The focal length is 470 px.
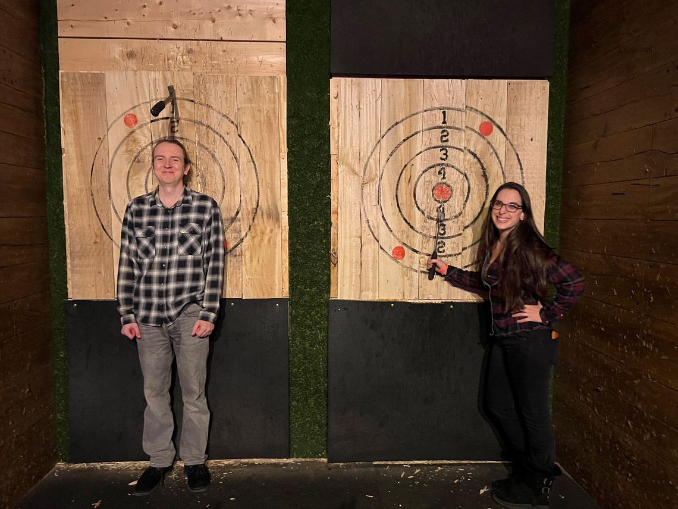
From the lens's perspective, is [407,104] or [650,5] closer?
[650,5]

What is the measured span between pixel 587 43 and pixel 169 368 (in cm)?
247

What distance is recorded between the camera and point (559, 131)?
2.37 meters

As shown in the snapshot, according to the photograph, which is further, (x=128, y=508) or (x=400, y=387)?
(x=400, y=387)

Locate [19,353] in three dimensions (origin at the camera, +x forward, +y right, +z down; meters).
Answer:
(2.04, -1.40, 0.43)

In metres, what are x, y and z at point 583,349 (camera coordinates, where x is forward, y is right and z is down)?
(2.18, 1.14, 0.44)

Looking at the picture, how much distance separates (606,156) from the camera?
2037mm

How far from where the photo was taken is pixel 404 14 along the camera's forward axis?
2.25m

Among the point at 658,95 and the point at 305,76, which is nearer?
the point at 658,95

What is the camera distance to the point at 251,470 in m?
2.31

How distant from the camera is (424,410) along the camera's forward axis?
2385 millimetres

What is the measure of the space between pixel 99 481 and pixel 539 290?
2.17 metres

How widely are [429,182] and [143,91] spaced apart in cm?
147

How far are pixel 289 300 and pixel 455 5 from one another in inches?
65.3

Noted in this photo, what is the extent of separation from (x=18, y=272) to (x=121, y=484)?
1075 millimetres

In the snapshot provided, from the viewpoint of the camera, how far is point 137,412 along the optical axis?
7.68ft

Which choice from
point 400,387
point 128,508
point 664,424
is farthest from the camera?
point 400,387

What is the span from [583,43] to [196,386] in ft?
7.97

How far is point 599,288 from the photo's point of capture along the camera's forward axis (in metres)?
2.08

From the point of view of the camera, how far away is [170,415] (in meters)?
2.21

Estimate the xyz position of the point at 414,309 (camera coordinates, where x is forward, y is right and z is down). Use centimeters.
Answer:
(236, 38, 28)

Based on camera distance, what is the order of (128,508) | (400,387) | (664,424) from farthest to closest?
(400,387)
(128,508)
(664,424)

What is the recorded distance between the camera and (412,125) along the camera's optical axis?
2307 mm
